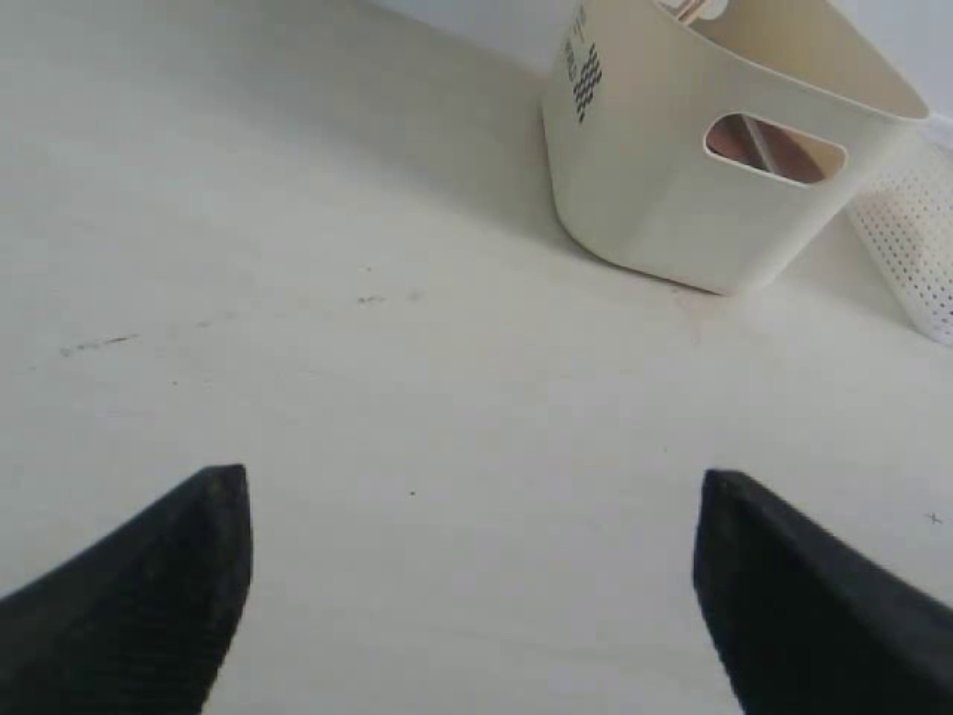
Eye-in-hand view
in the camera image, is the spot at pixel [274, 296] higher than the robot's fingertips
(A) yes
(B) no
(A) yes
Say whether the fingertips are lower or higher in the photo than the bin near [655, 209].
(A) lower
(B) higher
(A) lower
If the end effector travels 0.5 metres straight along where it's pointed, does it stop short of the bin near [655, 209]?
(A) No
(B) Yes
(A) No
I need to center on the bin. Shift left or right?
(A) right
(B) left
(A) right
